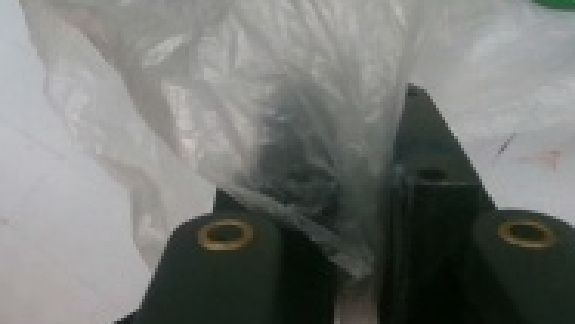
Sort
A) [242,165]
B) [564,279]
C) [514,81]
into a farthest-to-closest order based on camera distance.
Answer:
[514,81]
[242,165]
[564,279]

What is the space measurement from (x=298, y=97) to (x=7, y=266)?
0.540ft

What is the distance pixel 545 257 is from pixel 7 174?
8.61 inches

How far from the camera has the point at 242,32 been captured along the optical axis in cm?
10.4

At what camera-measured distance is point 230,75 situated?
0.10 meters

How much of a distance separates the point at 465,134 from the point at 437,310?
121mm

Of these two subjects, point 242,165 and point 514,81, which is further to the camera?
point 514,81

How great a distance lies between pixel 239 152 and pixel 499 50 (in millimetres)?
143

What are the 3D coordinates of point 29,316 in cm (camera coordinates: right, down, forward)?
(-8.1, 4.9, 21.2)

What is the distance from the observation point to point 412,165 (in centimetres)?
9.1

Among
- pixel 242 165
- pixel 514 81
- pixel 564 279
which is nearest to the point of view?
pixel 564 279

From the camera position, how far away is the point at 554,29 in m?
0.21

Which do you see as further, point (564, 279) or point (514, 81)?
point (514, 81)

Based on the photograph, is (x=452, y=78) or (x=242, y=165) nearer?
(x=242, y=165)

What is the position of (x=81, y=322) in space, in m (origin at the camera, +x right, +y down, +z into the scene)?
(-0.063, 0.049, 0.205)

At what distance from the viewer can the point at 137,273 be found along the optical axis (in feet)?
0.69

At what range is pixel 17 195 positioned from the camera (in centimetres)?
24.2

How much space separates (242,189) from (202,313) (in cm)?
3.1

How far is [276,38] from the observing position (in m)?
0.10

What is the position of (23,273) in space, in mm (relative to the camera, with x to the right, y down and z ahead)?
(-87, 37, 222)

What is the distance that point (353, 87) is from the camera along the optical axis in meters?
0.10

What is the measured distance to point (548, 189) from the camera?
0.18m

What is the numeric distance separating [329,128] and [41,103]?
0.20 m
